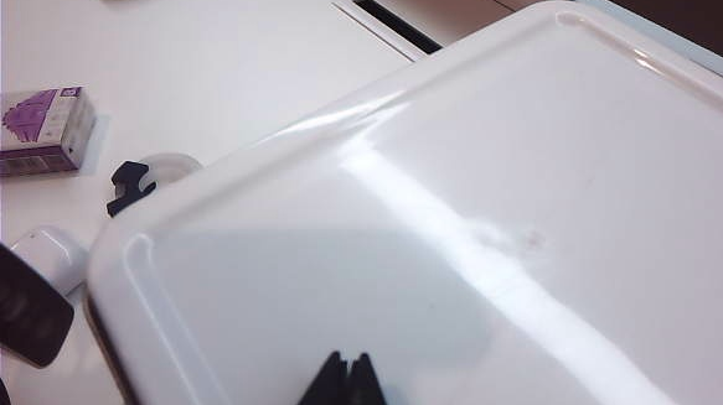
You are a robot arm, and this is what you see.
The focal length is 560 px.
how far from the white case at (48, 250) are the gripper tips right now That's about 26.1 cm.
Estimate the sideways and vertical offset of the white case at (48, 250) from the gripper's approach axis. It's 17.7 cm to the left and 11.1 cm down in the gripper's frame.
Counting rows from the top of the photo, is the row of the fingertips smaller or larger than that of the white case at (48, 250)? The row number is larger for the fingertips.
